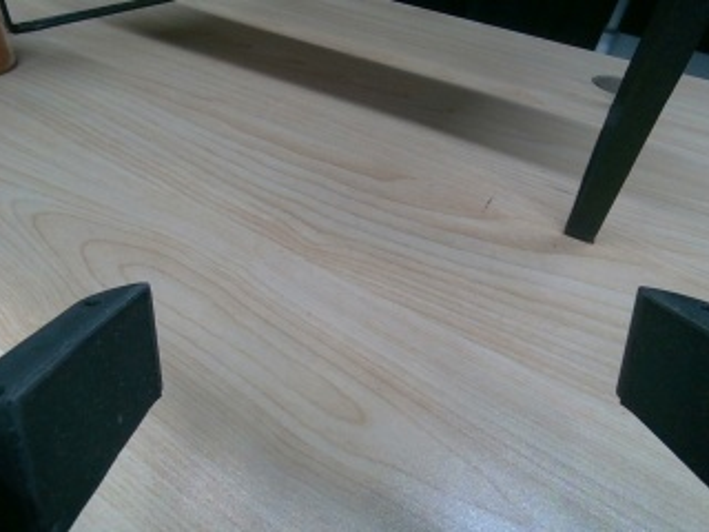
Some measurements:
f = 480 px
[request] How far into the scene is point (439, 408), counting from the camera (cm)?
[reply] 11.7
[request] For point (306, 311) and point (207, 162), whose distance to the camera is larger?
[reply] point (207, 162)
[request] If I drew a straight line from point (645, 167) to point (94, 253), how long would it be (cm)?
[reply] 23.8
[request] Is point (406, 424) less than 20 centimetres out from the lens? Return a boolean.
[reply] true
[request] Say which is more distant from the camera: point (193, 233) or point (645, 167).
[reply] point (645, 167)
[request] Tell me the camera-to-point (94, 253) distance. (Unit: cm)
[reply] 14.3
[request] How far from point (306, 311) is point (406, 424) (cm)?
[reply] 4.2
